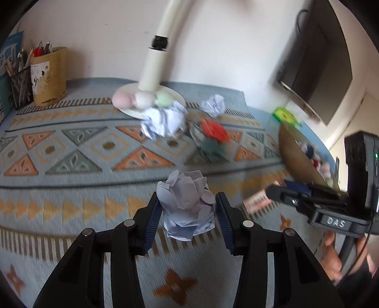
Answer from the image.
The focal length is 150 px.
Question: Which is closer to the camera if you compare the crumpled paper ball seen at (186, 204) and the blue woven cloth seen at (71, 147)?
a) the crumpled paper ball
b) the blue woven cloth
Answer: a

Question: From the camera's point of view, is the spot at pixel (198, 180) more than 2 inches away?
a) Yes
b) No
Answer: a

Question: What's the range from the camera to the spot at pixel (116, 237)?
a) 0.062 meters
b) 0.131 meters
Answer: a

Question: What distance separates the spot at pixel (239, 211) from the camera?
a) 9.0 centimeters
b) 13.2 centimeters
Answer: a

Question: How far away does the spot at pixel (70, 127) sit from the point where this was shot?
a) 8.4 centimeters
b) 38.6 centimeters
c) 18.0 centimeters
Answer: c

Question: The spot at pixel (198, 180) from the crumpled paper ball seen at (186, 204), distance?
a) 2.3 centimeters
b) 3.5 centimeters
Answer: a

